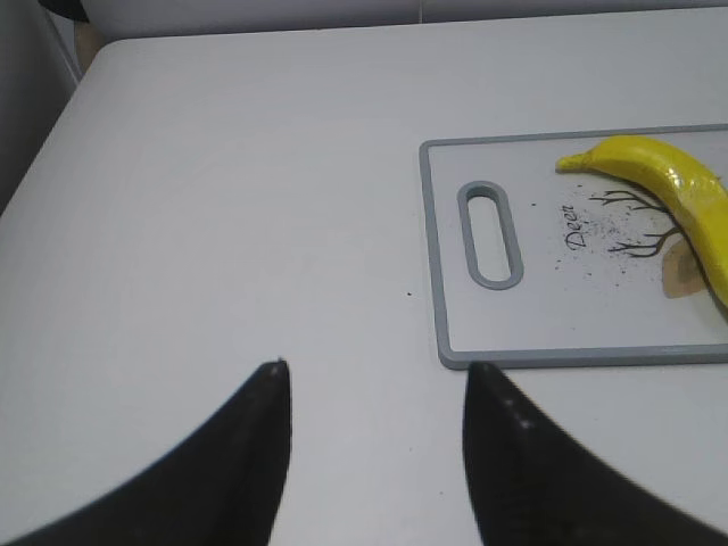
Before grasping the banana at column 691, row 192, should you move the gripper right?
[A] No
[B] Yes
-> B
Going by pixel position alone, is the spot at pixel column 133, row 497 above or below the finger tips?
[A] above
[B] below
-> B
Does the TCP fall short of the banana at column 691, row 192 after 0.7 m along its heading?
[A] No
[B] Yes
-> A
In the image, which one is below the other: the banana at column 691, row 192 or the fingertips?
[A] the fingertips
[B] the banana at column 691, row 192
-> A
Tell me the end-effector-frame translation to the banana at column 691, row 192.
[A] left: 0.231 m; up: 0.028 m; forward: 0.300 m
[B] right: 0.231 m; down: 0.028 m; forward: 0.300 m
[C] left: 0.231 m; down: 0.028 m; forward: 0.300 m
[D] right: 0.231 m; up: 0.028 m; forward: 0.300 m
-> B
